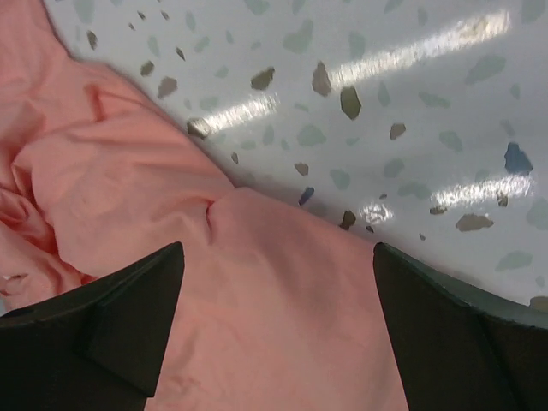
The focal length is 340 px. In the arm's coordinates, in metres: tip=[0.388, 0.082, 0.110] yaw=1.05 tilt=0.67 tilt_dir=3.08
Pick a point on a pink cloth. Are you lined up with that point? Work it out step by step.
Pink cloth: pixel (69, 201)
Going straight down, the gripper lands at: (324, 198)
Offset right in the image ≈ -0.205 m
Offset up in the image ≈ -0.012 m
Image right, in the arm's axes = (cos(yaw), sin(yaw)) = (cos(1.05), sin(1.05)) = (0.498, 0.867)
Image up, in the arm's axes = (-sin(yaw), cos(yaw)) = (-0.867, 0.498)
Move = offset right × image right + offset up × image up = -0.205 × (0.498, 0.867) + (-0.012) × (-0.867, 0.498) = (-0.092, -0.184) m
Target = tip + move = (0.388, 0.082) + (-0.092, -0.184) = (0.296, -0.102) m
Length of the move = √((-0.092)² + (-0.184)²) = 0.206 m
Lined up (within 0.02 m)? 0.206 ≥ 0.02, so no
